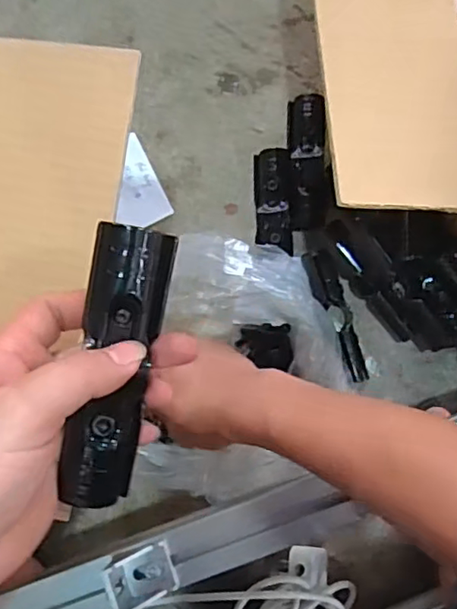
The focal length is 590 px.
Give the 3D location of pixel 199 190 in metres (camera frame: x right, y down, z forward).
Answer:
(-0.030, -0.117, 0.612)

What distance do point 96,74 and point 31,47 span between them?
43 mm

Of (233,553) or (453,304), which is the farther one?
(453,304)

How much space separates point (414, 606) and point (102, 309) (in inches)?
17.21

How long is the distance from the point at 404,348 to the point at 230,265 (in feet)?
0.82

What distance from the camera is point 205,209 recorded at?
61.1 cm

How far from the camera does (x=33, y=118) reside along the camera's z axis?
1.120 feet

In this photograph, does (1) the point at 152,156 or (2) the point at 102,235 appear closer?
(2) the point at 102,235

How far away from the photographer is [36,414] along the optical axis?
0.695 feet

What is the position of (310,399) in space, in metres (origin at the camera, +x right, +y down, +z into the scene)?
(0.051, 0.060, 0.364)

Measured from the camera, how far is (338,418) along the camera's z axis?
0.34 metres

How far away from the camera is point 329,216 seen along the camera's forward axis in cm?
57.9

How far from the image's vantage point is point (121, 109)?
336 mm

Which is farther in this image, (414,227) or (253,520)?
(414,227)

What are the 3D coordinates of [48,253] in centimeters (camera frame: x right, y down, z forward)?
(-9.9, -2.8, 32.5)

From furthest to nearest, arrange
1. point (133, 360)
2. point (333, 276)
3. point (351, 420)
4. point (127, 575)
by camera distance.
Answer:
point (333, 276) → point (127, 575) → point (351, 420) → point (133, 360)

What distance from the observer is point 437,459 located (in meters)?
0.29

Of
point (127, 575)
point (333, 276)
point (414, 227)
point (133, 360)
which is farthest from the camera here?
point (333, 276)

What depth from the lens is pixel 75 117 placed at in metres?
0.34

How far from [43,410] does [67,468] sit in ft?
0.22

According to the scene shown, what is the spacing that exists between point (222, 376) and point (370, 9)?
27.8 centimetres

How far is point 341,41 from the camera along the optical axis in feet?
1.36

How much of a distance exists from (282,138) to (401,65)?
0.648ft
